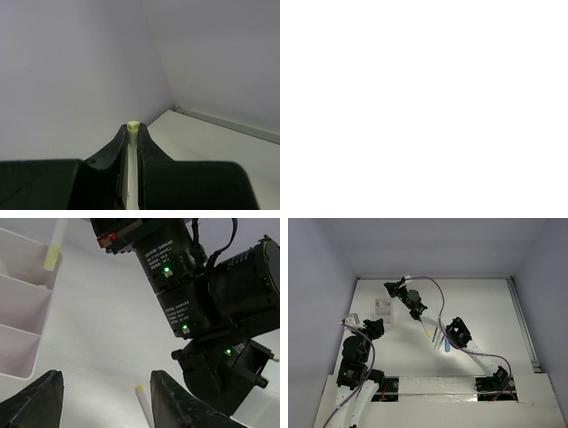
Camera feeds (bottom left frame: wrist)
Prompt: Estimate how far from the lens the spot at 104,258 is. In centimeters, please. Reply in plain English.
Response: The spot at 104,258 has a depth from the camera of 62.9cm.

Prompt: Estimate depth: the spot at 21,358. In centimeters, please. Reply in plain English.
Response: In camera coordinates, the spot at 21,358 has a depth of 39.2cm.

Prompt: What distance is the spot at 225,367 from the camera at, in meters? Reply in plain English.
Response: The estimated depth of the spot at 225,367 from the camera is 0.311m.

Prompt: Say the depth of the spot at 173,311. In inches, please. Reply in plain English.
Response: In this image, the depth of the spot at 173,311 is roughly 12.4in.

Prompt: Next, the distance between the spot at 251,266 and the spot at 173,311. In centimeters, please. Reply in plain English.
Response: The estimated distance from the spot at 173,311 to the spot at 251,266 is 8.0cm.

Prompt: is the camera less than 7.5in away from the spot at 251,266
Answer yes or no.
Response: no

